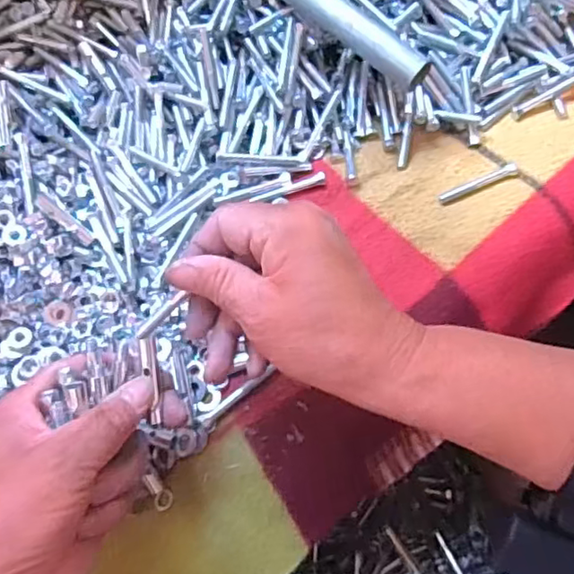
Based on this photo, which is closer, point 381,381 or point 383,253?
point 381,381

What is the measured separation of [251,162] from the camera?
436 millimetres

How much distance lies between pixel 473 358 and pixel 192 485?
192 mm

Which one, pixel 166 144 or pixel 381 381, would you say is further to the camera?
pixel 166 144

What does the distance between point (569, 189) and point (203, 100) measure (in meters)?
0.269

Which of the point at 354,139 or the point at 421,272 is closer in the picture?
the point at 421,272

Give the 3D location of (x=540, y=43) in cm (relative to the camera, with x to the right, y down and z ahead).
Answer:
(20.0, -19.2, 46.4)

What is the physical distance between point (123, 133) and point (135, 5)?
11.8cm

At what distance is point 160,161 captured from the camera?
43.2 centimetres

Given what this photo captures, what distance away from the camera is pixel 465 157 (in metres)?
0.436

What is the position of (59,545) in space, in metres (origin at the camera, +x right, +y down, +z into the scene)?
(-0.097, 0.110, 0.270)

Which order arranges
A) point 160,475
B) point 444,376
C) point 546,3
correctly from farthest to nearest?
point 546,3, point 160,475, point 444,376

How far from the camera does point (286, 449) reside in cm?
36.7

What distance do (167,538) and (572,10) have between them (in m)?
0.490

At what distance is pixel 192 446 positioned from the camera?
1.230 ft

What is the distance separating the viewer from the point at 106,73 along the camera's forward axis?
455 millimetres

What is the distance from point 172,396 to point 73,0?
34.2 centimetres

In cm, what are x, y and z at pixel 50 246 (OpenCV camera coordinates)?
(-15.4, -2.8, 40.0)

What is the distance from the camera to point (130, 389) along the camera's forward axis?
1.020ft

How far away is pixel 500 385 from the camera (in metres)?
0.257

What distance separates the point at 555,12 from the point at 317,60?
198mm

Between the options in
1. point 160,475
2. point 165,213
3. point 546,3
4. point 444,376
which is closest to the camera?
point 444,376

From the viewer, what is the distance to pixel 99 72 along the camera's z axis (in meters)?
0.453
